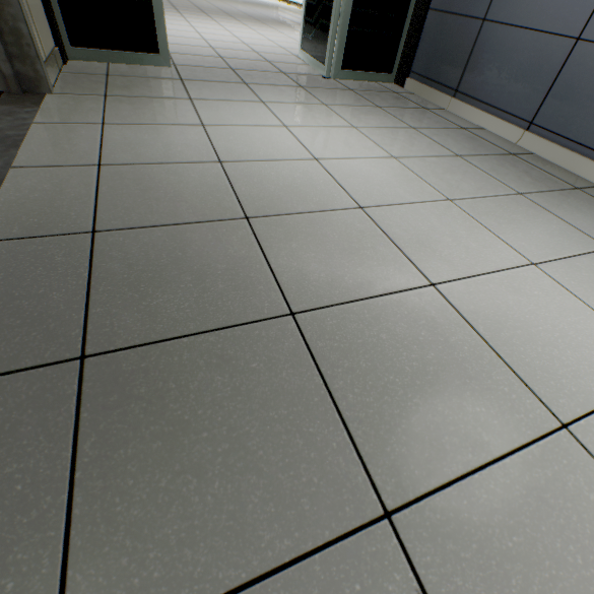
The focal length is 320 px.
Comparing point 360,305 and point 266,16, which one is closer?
point 360,305

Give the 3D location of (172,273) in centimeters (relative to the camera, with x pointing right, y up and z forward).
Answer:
(-37, 7, 97)

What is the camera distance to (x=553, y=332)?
97cm

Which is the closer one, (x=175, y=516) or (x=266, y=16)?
(x=175, y=516)

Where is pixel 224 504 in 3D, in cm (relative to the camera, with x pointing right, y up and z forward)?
(-12, -36, 58)

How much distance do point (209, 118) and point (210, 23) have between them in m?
4.51

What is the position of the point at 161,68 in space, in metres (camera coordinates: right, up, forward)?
(-1.11, 1.88, 2.66)

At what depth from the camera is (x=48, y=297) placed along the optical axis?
0.86 m

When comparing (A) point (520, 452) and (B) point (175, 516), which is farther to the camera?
(A) point (520, 452)

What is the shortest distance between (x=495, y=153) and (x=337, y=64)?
1903 millimetres

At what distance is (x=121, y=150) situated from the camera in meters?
1.50

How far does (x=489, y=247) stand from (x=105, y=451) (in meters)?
1.40

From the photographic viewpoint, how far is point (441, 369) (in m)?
0.83

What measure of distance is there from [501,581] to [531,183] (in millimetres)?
2012

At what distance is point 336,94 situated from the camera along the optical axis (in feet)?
9.08

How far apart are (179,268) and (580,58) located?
271 cm

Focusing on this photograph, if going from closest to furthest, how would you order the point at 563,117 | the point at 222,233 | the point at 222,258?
the point at 222,258
the point at 222,233
the point at 563,117

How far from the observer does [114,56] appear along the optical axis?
2556 mm

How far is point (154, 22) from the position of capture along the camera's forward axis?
2.52 metres

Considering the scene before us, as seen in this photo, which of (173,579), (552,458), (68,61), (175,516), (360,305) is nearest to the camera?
(173,579)

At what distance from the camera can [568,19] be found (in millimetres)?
1946

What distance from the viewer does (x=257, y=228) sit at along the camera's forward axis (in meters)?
1.18

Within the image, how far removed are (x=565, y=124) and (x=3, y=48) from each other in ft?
10.9
